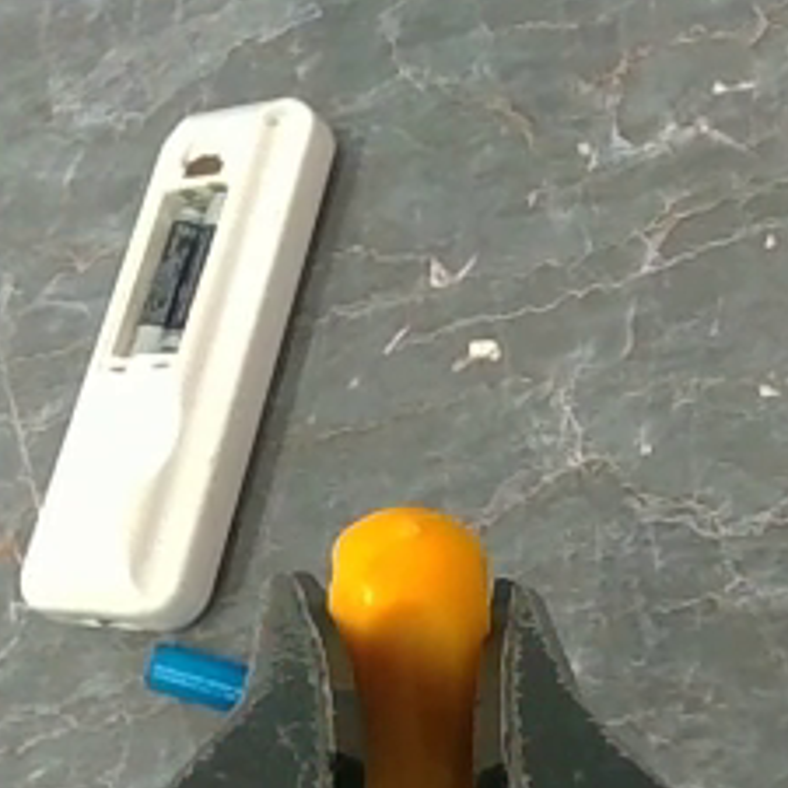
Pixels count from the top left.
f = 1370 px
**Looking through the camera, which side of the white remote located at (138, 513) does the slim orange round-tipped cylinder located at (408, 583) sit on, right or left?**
right

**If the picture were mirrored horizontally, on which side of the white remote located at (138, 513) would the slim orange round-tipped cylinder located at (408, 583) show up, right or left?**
left

